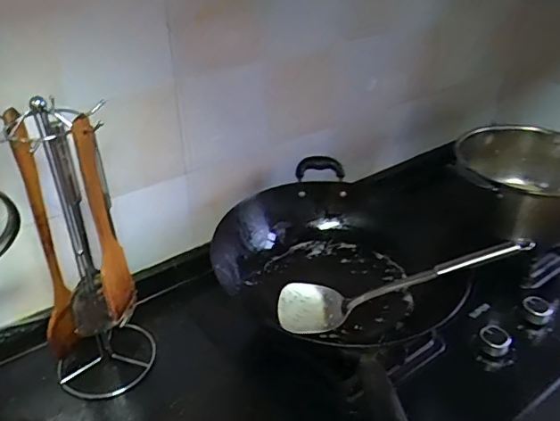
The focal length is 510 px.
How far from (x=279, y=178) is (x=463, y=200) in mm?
799

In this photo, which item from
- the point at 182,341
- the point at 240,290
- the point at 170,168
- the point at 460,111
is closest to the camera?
the point at 240,290

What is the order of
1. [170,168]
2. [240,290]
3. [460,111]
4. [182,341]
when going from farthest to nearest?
[460,111] → [170,168] → [182,341] → [240,290]

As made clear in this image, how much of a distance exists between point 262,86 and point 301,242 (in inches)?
18.18

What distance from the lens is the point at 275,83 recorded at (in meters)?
1.144

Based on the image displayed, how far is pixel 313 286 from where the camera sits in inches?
29.84

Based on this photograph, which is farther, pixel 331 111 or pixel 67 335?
pixel 331 111

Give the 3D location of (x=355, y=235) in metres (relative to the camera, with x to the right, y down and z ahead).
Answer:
(0.125, 0.041, 0.851)

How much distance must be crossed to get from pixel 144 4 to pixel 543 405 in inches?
30.04

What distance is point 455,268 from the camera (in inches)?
26.16

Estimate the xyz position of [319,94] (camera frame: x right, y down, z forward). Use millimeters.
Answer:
(91, -264, 1171)

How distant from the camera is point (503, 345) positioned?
721mm

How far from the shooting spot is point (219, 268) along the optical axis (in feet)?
2.315

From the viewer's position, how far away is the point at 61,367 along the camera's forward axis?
738mm

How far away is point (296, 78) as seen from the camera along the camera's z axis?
43.88 inches

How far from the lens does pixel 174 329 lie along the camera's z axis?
800 mm

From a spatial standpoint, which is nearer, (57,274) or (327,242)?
(57,274)

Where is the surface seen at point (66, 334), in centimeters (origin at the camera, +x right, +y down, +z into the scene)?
(-31.2, 18.2, 75.1)

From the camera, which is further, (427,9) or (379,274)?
(379,274)

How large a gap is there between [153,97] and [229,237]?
0.240 m

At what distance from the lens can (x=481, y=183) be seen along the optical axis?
782mm

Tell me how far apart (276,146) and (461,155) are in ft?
1.901

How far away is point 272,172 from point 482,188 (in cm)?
81.6
